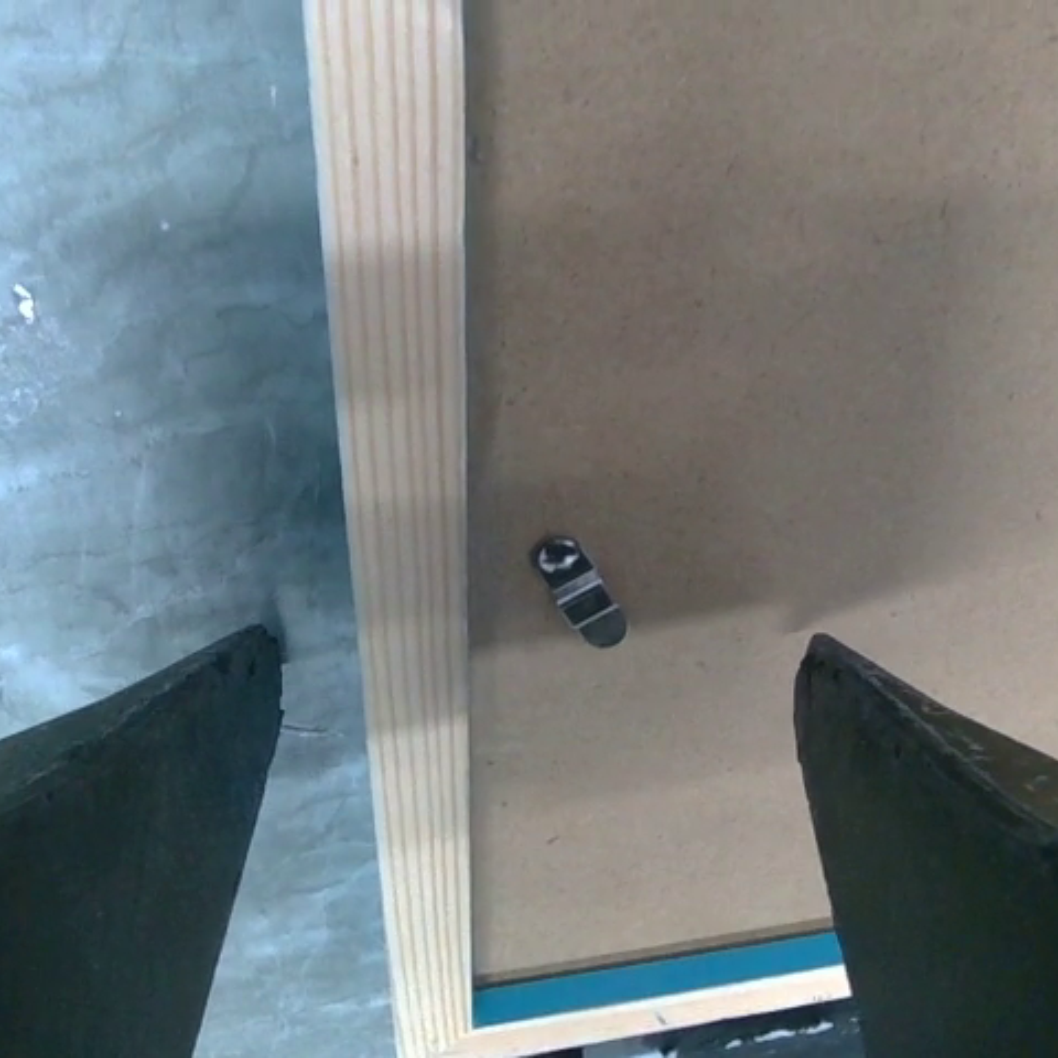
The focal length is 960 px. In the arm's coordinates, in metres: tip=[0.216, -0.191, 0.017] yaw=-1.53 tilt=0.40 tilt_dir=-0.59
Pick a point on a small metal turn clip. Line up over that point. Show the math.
Small metal turn clip: pixel (580, 591)
Going straight down, the gripper lands at: (528, 623)
Error right in the picture ≈ 0.007 m
Error up in the picture ≈ 0.008 m
Picture right, in the arm's axes = (cos(yaw), sin(yaw)) = (cos(-1.53), sin(-1.53)) = (0.041, -0.999)
Picture up, in the arm's axes = (-sin(yaw), cos(yaw)) = (0.999, 0.041)
Move = error right · picture right + error up · picture up = 0.007 · (0.041, -0.999) + 0.008 · (0.999, 0.041) = (0.008, -0.007) m
New position = tip + move = (0.216, -0.191) + (0.008, -0.007) = (0.224, -0.198) m
Length of the move = √(0.008² + (-0.007)²) = 0.011 m
Lined up before moving (within 0.02 m)? 0.011 < 0.02, so yes
